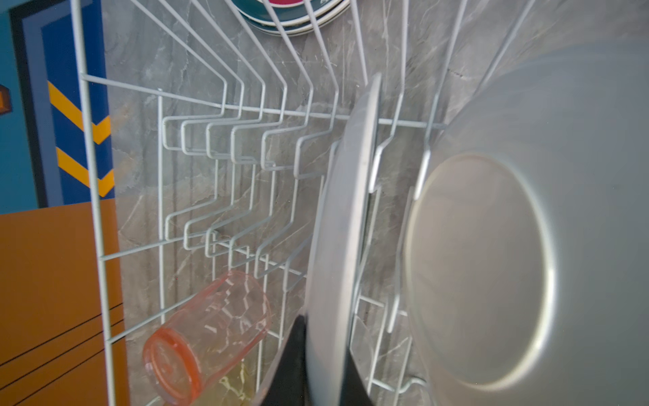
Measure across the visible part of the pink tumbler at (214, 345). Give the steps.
Real size ≈ 7.1 cm
Opposite edges: (181, 307), (233, 366)
Size in pixels = √((233 - 181)² + (366 - 307)²) = 79 px
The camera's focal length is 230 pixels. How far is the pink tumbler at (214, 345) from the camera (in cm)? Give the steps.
Distance = focal length · real size / size in pixels = 230 · 7.1 / 79 = 20.7 cm
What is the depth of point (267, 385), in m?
0.07
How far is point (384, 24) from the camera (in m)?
0.19
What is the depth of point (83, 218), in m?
0.37
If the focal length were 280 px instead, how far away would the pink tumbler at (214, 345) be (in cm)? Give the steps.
Distance = focal length · real size / size in pixels = 280 · 7.1 / 79 = 25.2 cm
